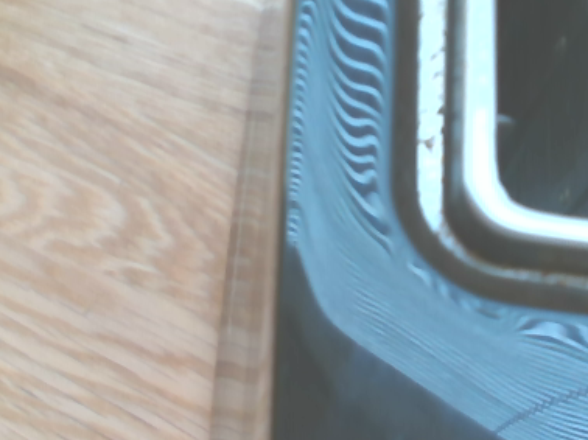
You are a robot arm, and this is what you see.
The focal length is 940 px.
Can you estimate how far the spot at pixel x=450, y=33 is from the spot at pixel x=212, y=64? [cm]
16.1

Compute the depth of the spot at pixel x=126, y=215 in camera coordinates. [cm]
24.8

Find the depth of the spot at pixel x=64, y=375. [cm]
23.0

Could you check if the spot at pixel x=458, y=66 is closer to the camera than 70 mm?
no

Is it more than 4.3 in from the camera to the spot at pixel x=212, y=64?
yes

